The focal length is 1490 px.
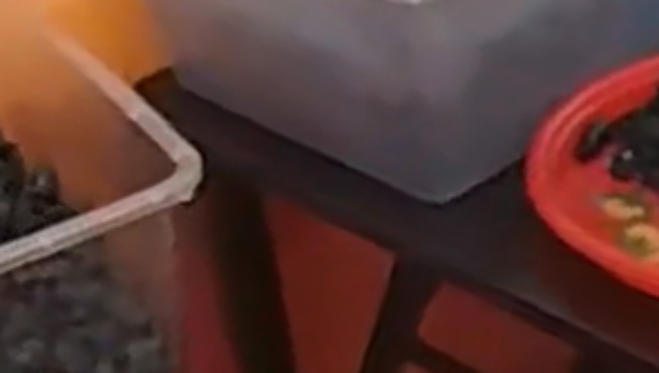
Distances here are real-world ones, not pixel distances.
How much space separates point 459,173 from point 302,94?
0.114 meters

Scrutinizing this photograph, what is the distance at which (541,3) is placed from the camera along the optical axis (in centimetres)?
77.8

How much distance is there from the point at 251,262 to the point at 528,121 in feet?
0.987

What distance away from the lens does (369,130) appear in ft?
2.758

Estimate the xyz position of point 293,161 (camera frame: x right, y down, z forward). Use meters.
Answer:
(-0.022, -0.015, 0.914)

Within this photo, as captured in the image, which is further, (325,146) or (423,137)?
(325,146)

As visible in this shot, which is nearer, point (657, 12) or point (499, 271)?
point (499, 271)

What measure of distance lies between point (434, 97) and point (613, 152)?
140mm

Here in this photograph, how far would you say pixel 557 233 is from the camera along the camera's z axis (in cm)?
78.0

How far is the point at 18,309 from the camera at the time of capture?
2.111 ft

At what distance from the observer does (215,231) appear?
3.417 feet

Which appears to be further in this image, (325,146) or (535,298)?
(325,146)

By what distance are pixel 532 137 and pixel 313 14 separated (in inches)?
5.51

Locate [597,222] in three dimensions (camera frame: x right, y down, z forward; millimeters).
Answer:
(143, 19, 794)

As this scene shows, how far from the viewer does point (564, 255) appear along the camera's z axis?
0.777m

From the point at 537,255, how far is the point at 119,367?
24.8 centimetres

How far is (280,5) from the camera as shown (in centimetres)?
82.0

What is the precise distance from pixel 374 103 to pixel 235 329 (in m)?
0.300

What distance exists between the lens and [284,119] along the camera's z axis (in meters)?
0.914

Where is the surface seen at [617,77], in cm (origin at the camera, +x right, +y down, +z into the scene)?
(16.5, -6.3, 85.2)

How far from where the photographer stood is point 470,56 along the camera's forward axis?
75.3 cm
